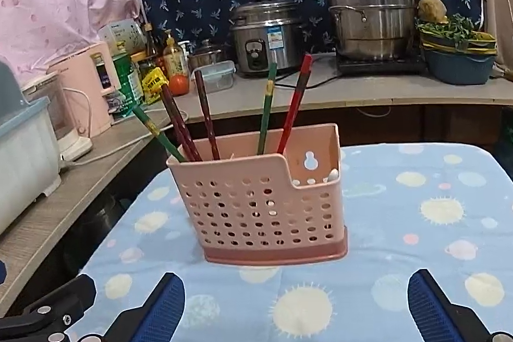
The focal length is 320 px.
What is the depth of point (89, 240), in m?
0.670
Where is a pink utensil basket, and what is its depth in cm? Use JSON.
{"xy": [269, 209], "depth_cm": 34.6}
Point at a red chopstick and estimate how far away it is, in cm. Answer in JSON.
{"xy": [307, 59], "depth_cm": 31.3}
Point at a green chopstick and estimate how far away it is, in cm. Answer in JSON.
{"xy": [264, 122], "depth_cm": 35.0}
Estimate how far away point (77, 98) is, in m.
0.686
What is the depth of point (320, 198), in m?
0.337
